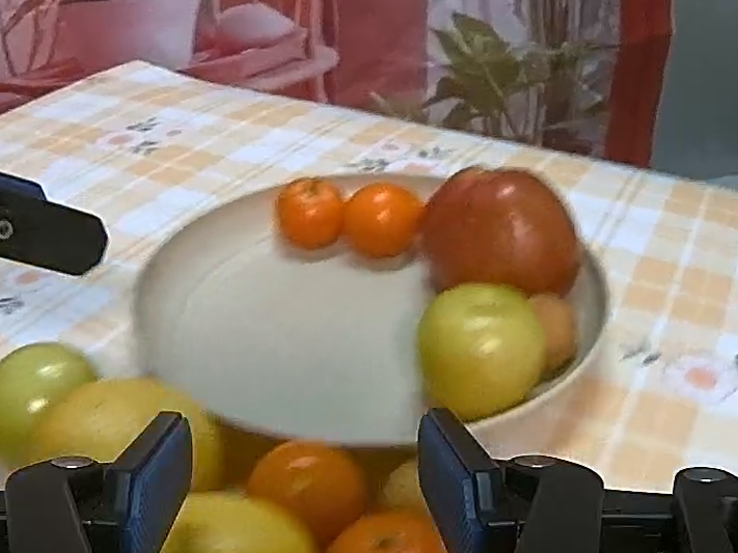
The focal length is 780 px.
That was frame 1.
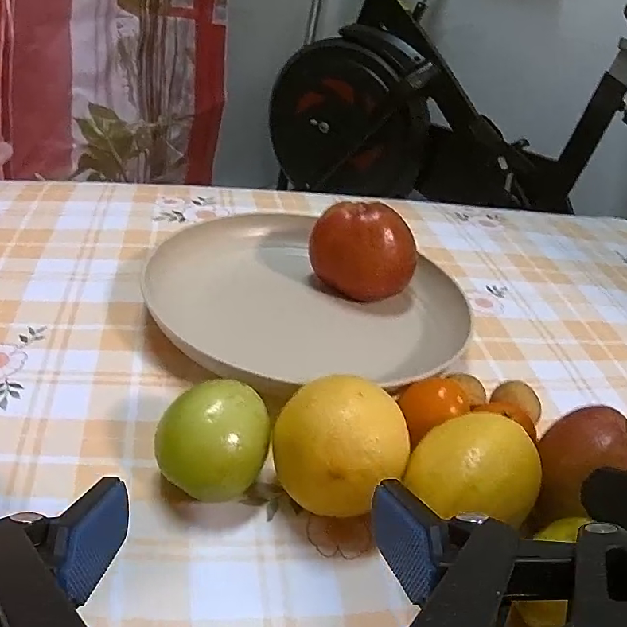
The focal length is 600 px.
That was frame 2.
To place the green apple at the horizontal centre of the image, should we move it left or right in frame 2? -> right
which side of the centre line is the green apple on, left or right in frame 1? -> right
